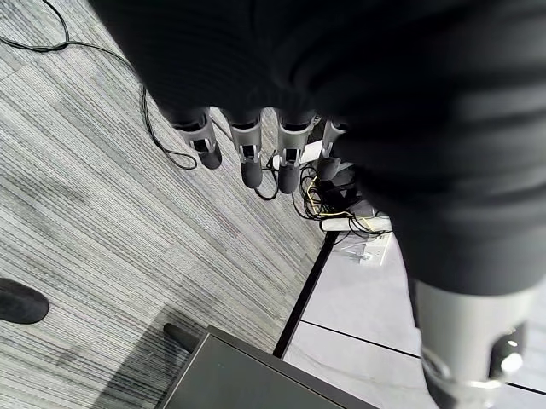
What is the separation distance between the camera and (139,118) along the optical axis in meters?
0.663

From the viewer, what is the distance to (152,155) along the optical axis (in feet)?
2.250

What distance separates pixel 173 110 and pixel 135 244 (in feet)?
2.192

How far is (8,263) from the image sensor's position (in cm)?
50.3

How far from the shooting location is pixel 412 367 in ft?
2.220

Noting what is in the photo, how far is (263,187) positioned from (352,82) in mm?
903

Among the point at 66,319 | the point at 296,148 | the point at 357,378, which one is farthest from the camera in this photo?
the point at 357,378

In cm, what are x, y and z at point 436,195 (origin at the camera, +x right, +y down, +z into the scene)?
(2.9, -0.5, 5.0)

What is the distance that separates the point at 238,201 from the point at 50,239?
1.569 feet

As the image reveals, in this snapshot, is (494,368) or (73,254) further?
(73,254)

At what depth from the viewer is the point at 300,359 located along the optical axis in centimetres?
84.5

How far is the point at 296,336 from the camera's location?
2.957 feet

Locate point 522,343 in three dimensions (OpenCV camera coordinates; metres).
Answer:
(0.064, 0.032, 0.069)

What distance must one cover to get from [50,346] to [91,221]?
26.6 cm

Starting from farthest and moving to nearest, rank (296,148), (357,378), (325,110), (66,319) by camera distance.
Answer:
1. (357,378)
2. (66,319)
3. (296,148)
4. (325,110)

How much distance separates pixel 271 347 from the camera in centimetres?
98.5

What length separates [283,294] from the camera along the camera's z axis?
102.4 centimetres

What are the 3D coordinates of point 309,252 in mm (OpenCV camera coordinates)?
(129, 137, 1126)

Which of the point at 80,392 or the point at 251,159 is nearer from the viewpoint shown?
the point at 251,159

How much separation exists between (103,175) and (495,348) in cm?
72.4

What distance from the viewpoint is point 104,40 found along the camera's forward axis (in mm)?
609

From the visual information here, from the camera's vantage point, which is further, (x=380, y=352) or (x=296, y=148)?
(x=380, y=352)

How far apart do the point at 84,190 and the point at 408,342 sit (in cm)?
88.1
